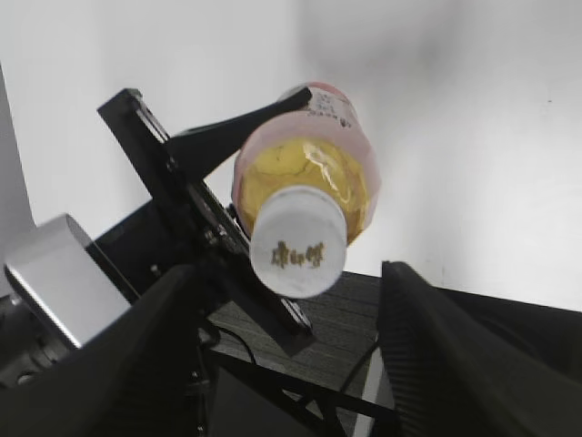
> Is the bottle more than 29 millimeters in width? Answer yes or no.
yes
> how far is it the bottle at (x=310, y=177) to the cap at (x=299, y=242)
I get 30 millimeters.
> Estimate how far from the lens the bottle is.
Looks like 150 millimeters.
